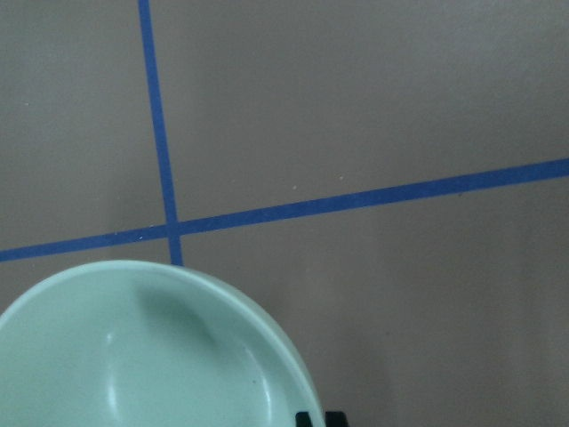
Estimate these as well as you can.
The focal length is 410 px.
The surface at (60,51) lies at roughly 14in from the camera.
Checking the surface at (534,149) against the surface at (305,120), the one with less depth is the surface at (534,149).
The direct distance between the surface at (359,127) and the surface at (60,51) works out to 11in.
